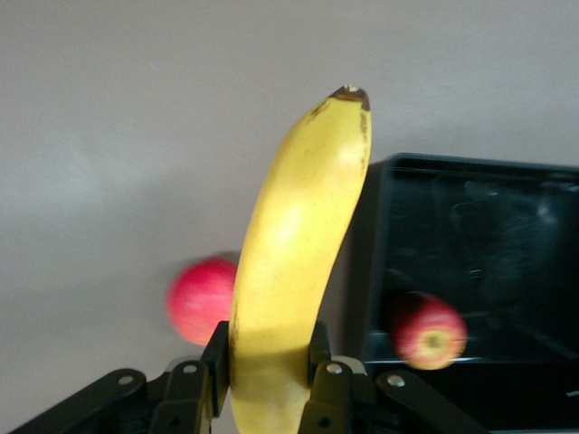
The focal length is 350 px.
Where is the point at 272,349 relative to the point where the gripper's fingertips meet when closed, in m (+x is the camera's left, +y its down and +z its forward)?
(-0.003, -0.014, -0.033)

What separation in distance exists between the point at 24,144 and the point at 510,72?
1.589ft

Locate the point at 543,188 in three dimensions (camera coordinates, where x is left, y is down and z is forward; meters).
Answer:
(-0.280, -0.036, 0.388)

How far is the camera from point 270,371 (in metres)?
0.13

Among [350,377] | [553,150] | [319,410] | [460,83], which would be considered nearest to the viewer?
[319,410]

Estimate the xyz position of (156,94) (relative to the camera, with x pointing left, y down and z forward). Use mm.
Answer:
(128, -119, 328)

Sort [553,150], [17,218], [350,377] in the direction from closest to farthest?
1. [350,377]
2. [17,218]
3. [553,150]

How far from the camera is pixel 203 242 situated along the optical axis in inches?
13.98

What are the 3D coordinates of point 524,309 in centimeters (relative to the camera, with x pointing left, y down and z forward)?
(-27.5, 10.5, 41.1)

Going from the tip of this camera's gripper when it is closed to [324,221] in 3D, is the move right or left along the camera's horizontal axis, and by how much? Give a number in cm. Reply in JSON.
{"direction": "right", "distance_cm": 2.1}

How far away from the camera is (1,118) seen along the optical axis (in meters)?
0.32

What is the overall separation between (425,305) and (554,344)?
22.4 cm

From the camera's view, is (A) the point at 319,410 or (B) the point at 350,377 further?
(B) the point at 350,377

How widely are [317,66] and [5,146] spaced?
11.83 inches

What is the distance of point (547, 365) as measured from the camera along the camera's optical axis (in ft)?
1.37

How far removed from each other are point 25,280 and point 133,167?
154 millimetres

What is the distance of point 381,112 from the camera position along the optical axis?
0.35 m

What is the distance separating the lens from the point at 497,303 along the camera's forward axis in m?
0.41

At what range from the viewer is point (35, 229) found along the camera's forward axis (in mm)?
334

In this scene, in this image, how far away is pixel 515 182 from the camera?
38.4 cm

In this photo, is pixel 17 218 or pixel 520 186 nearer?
pixel 17 218

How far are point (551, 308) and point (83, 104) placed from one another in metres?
0.56

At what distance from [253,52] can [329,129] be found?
0.25 meters

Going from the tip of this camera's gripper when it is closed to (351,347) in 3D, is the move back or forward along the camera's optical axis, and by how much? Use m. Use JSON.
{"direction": "forward", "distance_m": 0.161}

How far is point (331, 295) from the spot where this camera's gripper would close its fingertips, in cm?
22.5

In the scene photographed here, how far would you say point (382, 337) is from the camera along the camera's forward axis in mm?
396
